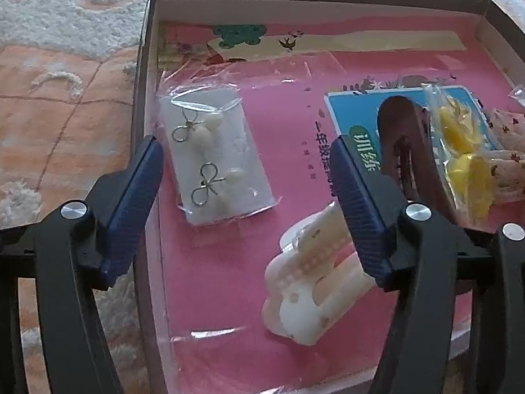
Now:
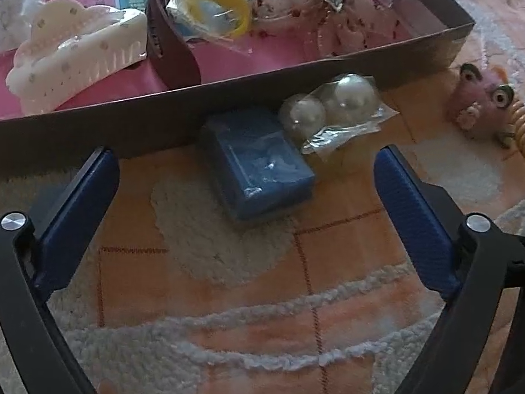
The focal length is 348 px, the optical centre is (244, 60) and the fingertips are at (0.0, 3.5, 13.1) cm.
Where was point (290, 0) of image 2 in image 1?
[519, 173]
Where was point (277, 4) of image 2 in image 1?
[507, 175]
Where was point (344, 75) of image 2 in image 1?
out of view
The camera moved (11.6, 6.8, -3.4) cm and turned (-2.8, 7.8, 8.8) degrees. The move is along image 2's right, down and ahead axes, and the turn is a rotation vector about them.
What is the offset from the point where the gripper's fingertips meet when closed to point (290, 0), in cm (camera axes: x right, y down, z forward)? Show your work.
Match in image 1: (519, 173)
Lens distortion: too large to triangulate
Depth by eye ≈ 19.8 cm
Right of the camera = (x − centre x) × depth ÷ focal length = (290 − 244) × 19.8 ÷ 348 = 2.6 cm
Down from the camera = (y − centre y) × depth ÷ focal length = (0 − 60) × 19.8 ÷ 348 = -3.4 cm
Offset = (right, down, depth) − fingertips = (2.6, -3.4, 19.8) − (0.0, 3.5, 13.1) = (2.6, -6.9, 6.7) cm
Would the fingertips close on that exact spot? no
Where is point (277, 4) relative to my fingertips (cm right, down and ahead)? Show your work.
Match in image 1: (507, 175)
Lens distortion: too large to triangulate
Depth by eye ≈ 20.1 cm
Right of the camera = (x − centre x) × depth ÷ focal length = (277 − 244) × 20.1 ÷ 348 = 1.9 cm
Down from the camera = (y − centre y) × depth ÷ focal length = (4 − 60) × 20.1 ÷ 348 = -3.2 cm
Offset = (right, down, depth) − fingertips = (1.9, -3.2, 20.1) − (0.0, 3.5, 13.1) = (1.9, -6.7, 7.0) cm
Would the fingertips close on that exact spot? no
